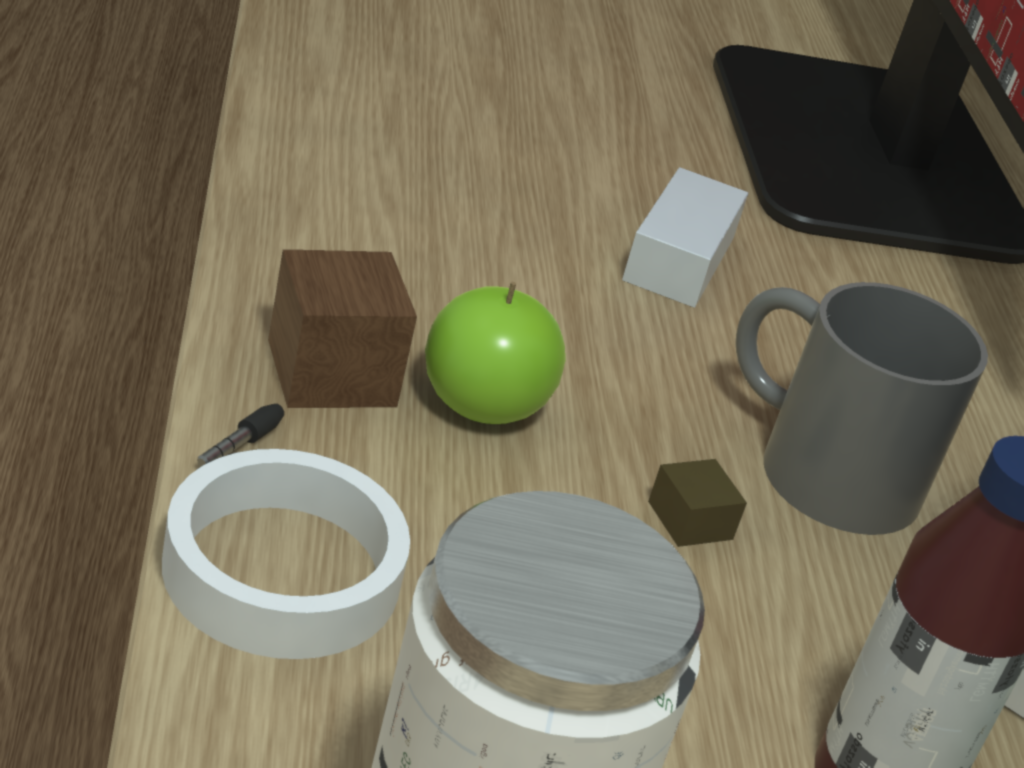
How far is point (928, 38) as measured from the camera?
1042mm

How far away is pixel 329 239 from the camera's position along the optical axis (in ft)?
2.945

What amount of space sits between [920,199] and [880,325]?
0.255 m

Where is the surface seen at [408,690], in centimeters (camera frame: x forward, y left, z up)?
(53.8, 3.1, -9.2)

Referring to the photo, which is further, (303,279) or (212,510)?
(303,279)

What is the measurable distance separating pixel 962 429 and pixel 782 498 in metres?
0.129

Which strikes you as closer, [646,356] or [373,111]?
[646,356]

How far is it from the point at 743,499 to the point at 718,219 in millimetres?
219

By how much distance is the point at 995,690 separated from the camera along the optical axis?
61.4cm

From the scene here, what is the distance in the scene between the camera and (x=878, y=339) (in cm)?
82.1

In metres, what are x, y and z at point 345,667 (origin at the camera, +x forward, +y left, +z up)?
(0.665, 0.062, -0.105)

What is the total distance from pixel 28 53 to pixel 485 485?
6.995 ft

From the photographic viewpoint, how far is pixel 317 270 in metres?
0.782

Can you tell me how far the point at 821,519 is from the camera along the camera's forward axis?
2.609 feet

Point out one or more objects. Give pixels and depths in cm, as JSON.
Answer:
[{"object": "block", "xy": [341, 329], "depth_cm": 76.3}, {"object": "mug", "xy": [860, 412], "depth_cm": 76.1}]

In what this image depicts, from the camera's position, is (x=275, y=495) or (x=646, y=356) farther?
(x=646, y=356)

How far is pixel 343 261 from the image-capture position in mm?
792

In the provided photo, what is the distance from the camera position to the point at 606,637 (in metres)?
0.515
